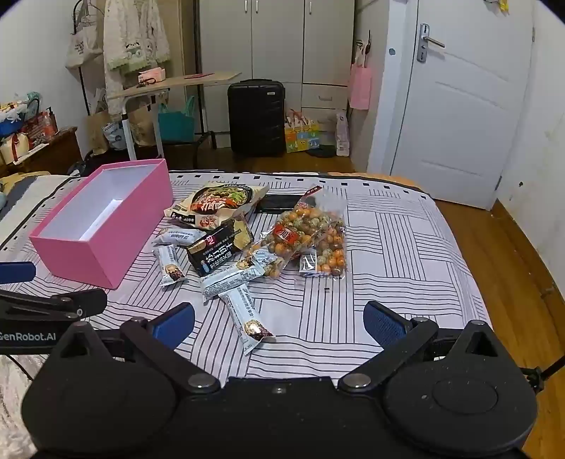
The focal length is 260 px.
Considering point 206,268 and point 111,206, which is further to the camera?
point 111,206

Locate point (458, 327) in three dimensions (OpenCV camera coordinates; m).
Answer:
(0.277, 0.124, 0.322)

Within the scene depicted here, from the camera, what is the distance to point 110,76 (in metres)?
1.07

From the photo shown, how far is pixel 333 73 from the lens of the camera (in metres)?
1.53

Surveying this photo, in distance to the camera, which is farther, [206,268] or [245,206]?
[245,206]

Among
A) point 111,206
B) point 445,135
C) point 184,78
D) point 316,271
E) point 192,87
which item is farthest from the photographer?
point 192,87

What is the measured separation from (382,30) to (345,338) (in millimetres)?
1409

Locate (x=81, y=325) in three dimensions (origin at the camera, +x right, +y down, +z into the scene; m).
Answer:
(-0.071, 0.029, 0.073)

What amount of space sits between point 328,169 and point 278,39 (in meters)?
0.98

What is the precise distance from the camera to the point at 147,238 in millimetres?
478

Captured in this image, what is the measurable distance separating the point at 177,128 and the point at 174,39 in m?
0.72

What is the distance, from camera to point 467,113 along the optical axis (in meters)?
1.02

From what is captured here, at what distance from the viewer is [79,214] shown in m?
0.48

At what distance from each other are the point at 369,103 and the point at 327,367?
55.69 inches

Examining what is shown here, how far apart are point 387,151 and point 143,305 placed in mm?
1368

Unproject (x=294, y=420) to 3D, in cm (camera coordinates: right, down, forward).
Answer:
(0.3, 3.4, 4.3)

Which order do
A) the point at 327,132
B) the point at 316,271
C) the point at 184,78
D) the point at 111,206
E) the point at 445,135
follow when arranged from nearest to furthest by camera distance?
the point at 316,271
the point at 111,206
the point at 184,78
the point at 445,135
the point at 327,132

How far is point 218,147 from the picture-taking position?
73.96 inches

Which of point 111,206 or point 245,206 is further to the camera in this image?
point 111,206

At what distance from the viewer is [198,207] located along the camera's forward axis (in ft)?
1.56

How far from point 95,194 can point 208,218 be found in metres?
0.34

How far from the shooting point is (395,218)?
518 millimetres

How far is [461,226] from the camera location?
1255 mm
